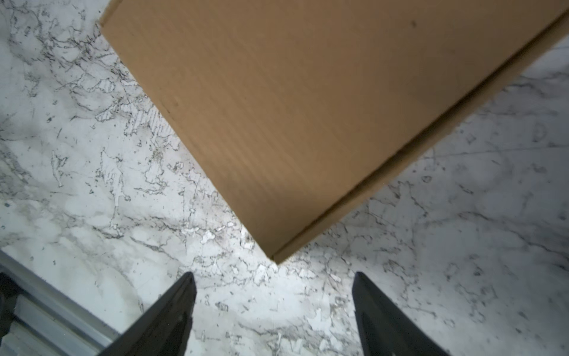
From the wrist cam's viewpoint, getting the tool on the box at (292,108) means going up.
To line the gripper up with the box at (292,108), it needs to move 0.006 m to the right.
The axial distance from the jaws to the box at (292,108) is 0.024 m.
